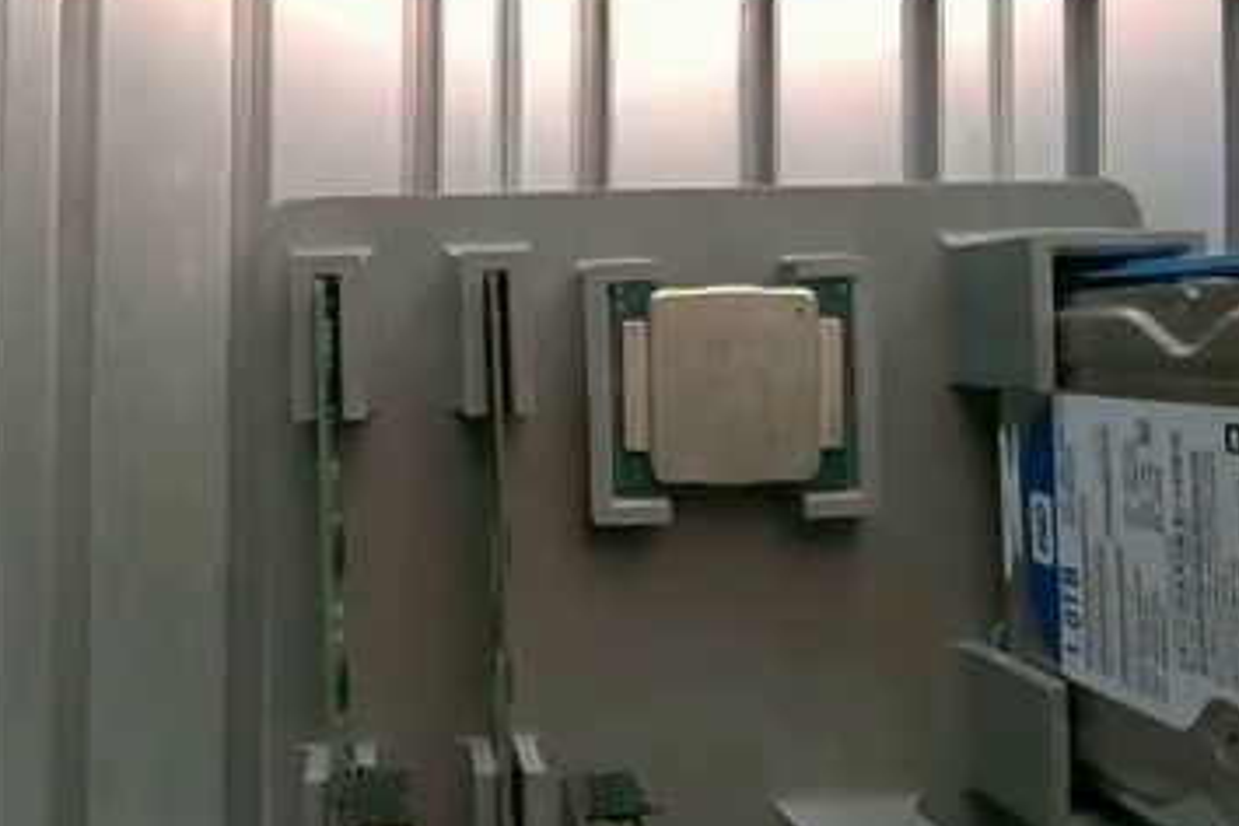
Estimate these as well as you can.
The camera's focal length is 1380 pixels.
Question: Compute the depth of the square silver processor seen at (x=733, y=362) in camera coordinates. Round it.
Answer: 30 cm

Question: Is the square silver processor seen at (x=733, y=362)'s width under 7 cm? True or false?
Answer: true

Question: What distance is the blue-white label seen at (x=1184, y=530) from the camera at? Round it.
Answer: 24 cm

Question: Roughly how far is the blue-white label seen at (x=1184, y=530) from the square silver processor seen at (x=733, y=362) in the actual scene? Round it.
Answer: 9 cm

